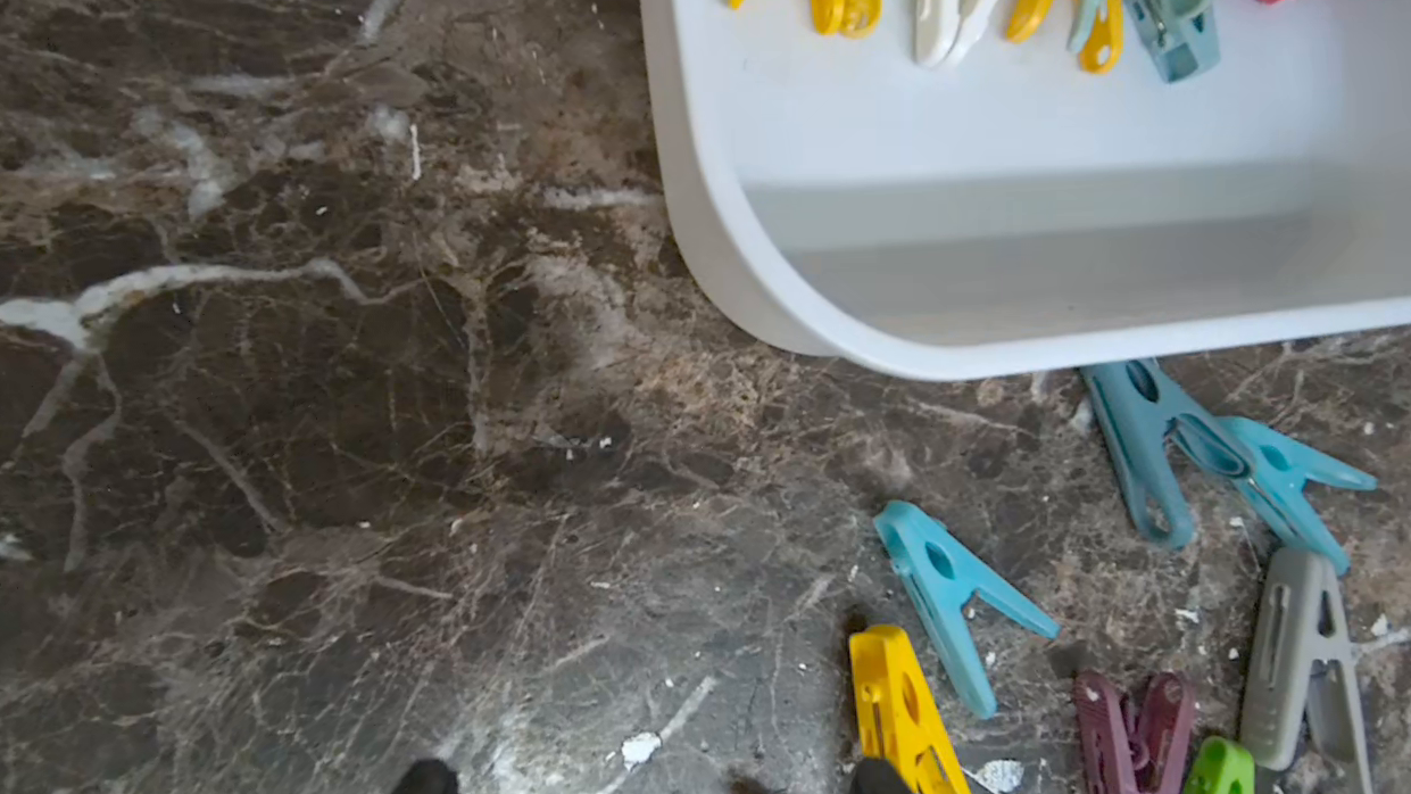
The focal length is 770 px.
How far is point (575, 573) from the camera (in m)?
0.18
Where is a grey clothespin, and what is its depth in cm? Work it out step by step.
Position in the image: (1305, 646)
Edges: (1242, 707), (1358, 689)
Span in pixels = sqrt((1358 - 1242)^2 + (707 - 689)^2) = 117 px
Actual span ≈ 3.2 cm
Distance from the camera = focal length * actual span / span in pixels = 770 * 3.2 / 117 = 21.1 cm
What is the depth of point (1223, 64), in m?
0.24
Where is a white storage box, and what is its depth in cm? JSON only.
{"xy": [994, 215], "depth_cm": 21.4}
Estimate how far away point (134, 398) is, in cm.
16.6
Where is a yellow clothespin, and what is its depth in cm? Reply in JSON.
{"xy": [896, 712], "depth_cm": 18.4}
